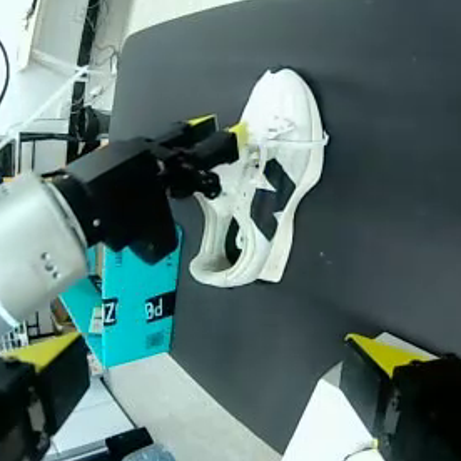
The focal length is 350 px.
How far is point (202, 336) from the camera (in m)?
0.633
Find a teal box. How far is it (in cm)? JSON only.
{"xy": [122, 318], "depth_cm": 62.1}
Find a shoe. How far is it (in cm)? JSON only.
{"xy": [248, 233], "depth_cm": 42.0}
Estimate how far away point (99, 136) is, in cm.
260.0
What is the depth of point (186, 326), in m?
0.671
